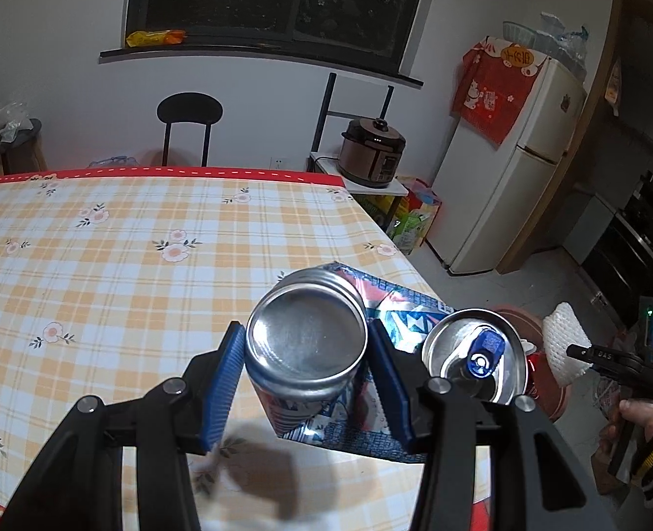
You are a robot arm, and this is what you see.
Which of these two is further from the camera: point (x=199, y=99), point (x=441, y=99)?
point (x=441, y=99)
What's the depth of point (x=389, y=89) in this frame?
136.4 centimetres
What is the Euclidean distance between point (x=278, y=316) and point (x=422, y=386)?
6.6 centimetres
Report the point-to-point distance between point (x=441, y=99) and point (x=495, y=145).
46.0 centimetres
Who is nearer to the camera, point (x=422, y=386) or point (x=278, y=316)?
point (x=422, y=386)
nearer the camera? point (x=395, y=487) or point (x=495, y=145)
point (x=395, y=487)
